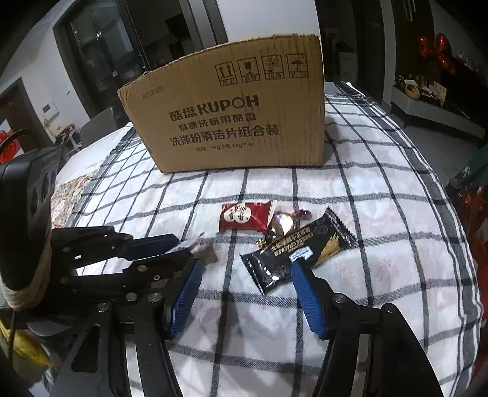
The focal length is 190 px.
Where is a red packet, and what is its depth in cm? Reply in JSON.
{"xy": [243, 215], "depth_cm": 16.8}
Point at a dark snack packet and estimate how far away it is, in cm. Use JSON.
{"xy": [324, 236], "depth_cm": 15.0}
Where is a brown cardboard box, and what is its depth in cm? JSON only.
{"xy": [241, 103], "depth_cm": 16.2}
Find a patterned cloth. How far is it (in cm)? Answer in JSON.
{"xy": [244, 342], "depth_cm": 11.9}
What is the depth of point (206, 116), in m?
0.180
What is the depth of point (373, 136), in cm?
23.3
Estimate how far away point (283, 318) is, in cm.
12.6
